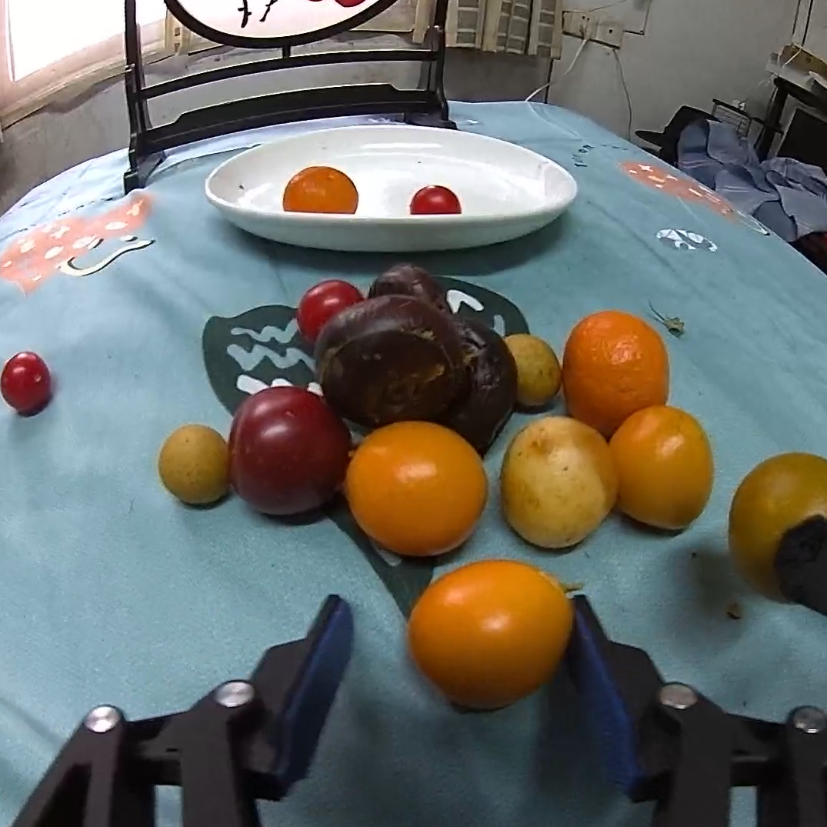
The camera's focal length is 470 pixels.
Making a collage where they overlap and the real depth order is kept, which of the red plum @ <290, 449> or the mandarin @ <321, 189> goes behind? the mandarin
If the image is given a quarter turn clockwise, would the yellow-green fruit @ <790, 503> end up below or above the mandarin @ <321, 189>? below
Suppose I rotate this shot 90° clockwise to make it portrait. Will the yellow-green fruit @ <790, 503> sit higher or lower in the frame than the mandarin @ <321, 189>? lower
Would a gripper moving from the red plum @ <290, 449> to the smooth orange fruit @ <490, 634> need to go leftward in the frame? no
Which direction, left or right, should a viewer glance to move from the red plum @ <290, 449> over to the smooth orange fruit @ <490, 634> in this picture? right
If fog creeps into the image from the top edge, which of the mandarin @ <321, 189> or the smooth orange fruit @ <490, 634> is swallowed first? the mandarin
